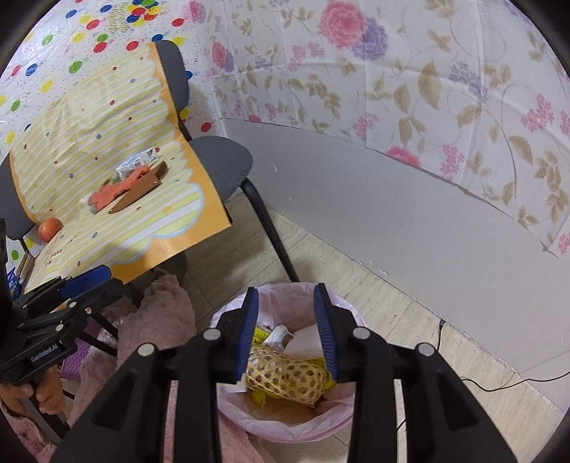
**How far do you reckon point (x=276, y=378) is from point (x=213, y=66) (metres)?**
roughly 0.95m

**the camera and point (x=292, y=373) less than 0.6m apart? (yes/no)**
yes

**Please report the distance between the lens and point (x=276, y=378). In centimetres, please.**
That's 29cm.

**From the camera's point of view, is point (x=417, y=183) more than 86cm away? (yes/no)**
no

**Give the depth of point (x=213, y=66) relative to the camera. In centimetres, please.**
Somewhere near 60cm.

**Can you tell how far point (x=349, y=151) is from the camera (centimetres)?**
Maybe 46cm.

